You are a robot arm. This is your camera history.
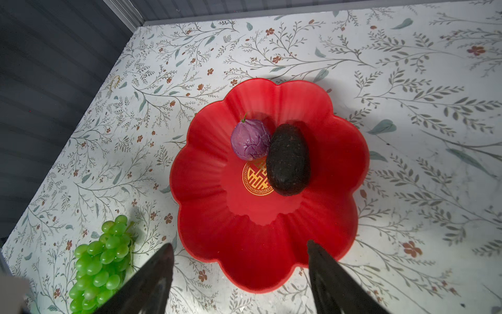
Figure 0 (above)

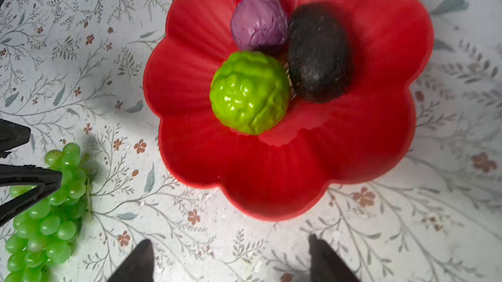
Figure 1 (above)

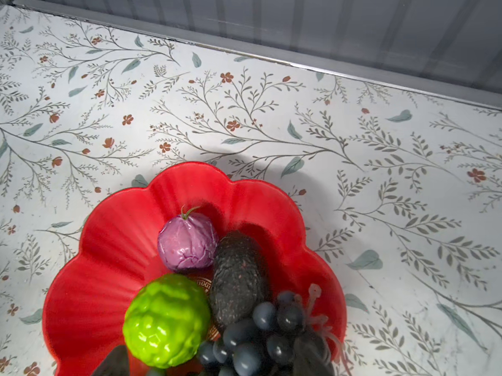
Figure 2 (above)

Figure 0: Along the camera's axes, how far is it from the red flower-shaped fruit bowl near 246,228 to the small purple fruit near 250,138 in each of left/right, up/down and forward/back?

0.004 m right / 0.117 m up / 0.008 m back.

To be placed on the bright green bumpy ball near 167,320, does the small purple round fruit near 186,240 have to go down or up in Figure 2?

Down.

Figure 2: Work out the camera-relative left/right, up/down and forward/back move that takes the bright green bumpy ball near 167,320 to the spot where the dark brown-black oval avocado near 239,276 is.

0.057 m right / 0.027 m up / 0.018 m forward.

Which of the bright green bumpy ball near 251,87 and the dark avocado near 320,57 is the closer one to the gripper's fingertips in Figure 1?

The bright green bumpy ball.

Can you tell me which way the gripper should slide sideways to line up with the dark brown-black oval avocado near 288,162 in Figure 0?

Right.

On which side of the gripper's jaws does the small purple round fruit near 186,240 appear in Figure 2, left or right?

Left.

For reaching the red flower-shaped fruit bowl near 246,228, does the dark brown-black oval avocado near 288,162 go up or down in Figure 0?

Down.

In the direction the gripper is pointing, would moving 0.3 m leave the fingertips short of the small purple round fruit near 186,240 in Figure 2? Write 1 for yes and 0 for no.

0

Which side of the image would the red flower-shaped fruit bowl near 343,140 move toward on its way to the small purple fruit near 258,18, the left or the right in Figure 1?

Left.

